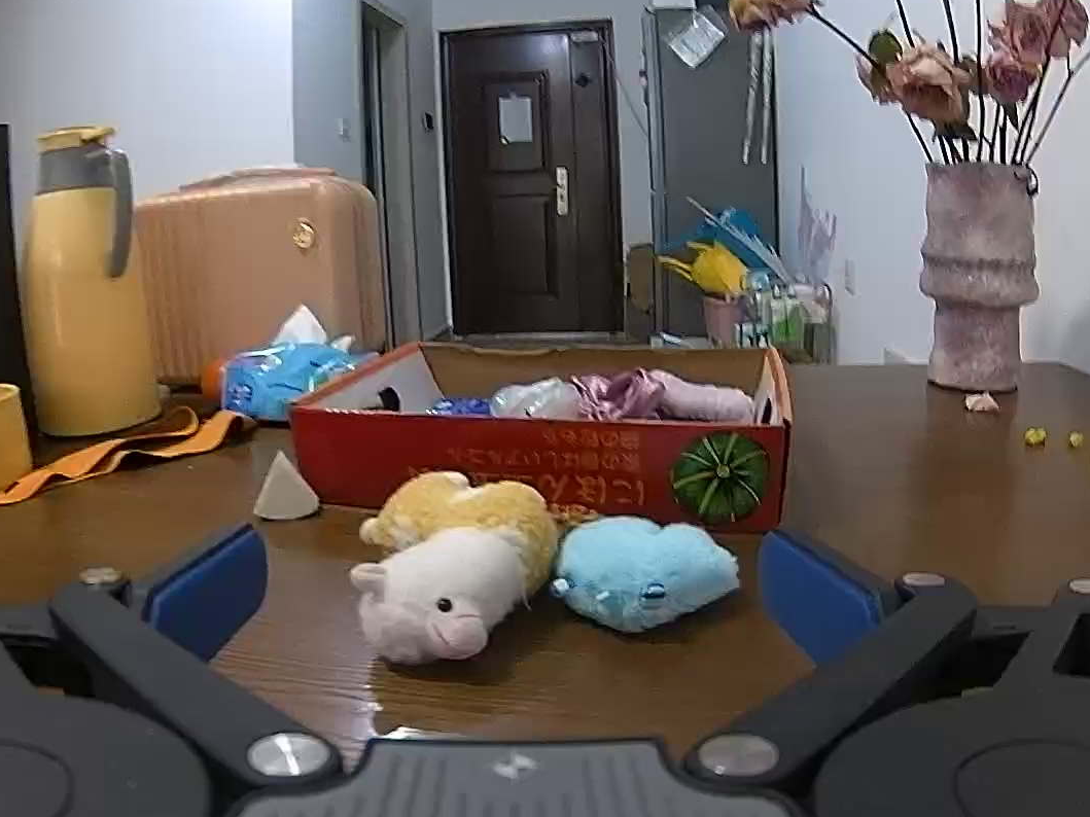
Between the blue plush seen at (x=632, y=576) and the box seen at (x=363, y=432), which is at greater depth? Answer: the box
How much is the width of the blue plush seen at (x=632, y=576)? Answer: 8.5 cm
